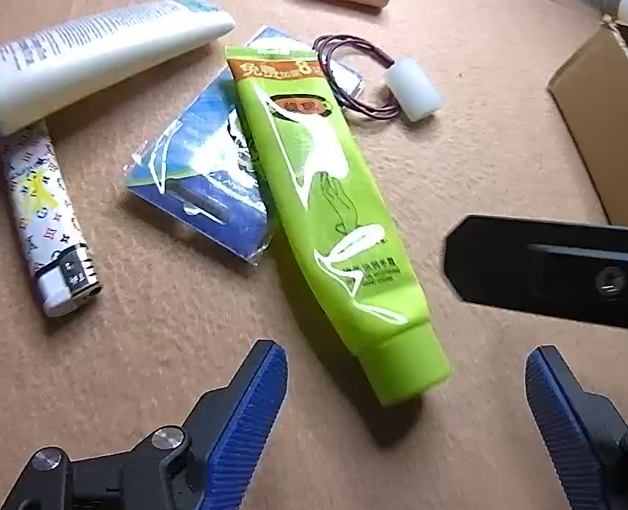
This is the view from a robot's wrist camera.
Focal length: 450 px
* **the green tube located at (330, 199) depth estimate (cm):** 16
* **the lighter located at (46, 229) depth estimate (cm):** 14
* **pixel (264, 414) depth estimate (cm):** 11
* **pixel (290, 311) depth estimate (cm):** 16
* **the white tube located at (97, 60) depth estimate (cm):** 15
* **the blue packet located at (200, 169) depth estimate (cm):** 17
